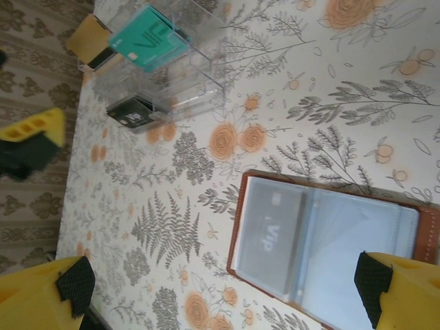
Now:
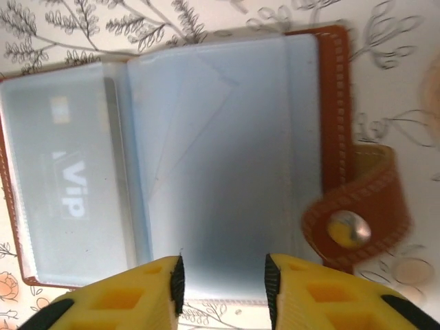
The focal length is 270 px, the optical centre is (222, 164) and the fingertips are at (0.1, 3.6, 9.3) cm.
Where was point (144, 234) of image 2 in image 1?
[297, 274]
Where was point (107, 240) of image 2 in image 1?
[278, 269]
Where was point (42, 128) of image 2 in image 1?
[265, 203]
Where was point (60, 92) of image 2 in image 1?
[279, 191]
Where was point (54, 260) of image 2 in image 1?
[248, 267]
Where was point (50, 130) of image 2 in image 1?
[268, 206]
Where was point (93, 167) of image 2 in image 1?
[283, 230]
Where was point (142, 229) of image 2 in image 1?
[297, 272]
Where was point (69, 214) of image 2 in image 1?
[263, 248]
